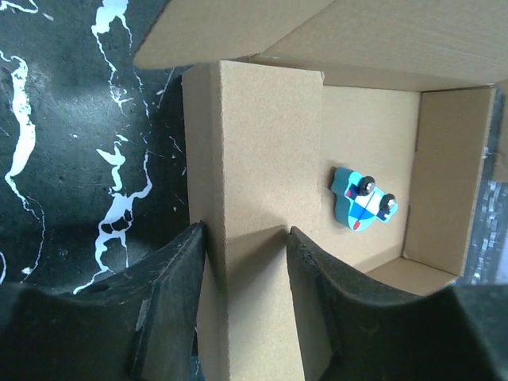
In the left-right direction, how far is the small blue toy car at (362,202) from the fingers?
The left/right displacement of the small blue toy car at (362,202) relative to the tool tip is 3.6 inches to the right.
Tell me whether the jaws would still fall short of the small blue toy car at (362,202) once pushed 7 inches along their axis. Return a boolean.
false
